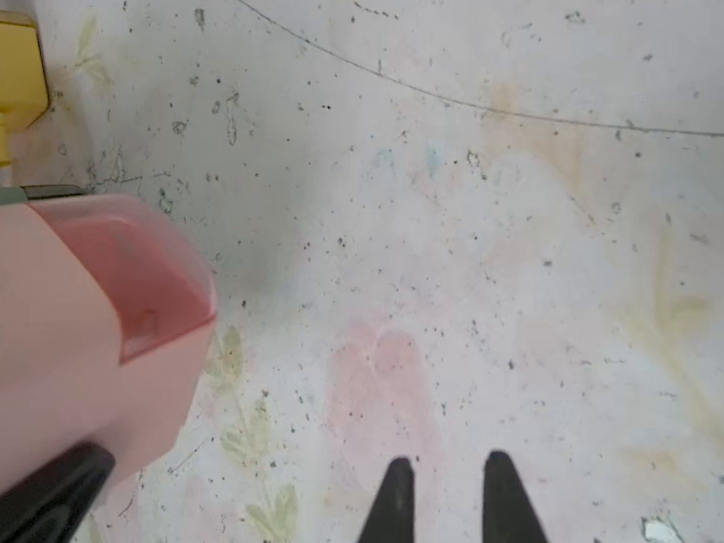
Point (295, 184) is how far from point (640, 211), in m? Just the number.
0.136
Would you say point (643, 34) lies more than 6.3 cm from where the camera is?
Yes
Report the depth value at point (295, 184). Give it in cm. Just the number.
22.8
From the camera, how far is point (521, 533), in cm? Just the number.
7.9
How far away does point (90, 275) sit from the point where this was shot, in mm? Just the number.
149
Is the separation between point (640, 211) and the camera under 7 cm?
No
